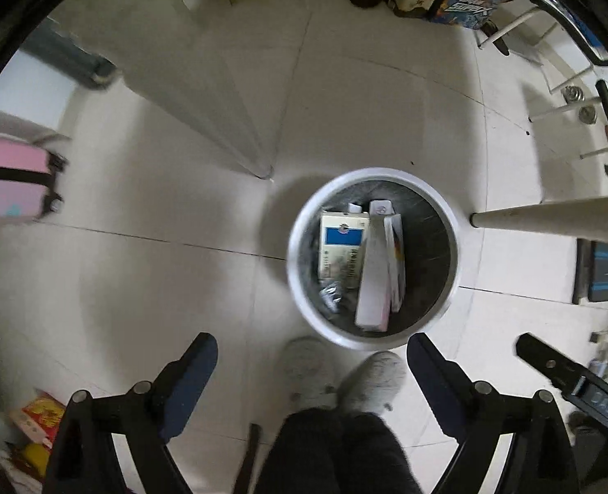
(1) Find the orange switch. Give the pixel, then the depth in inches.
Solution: I don't see any orange switch in this image.
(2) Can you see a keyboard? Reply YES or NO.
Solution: NO.
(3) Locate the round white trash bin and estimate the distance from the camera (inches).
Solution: [296, 272], 13.3in
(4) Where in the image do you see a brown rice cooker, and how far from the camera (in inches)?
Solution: I don't see the brown rice cooker anywhere in the frame.
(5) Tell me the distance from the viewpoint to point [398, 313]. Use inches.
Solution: ~14.0in.
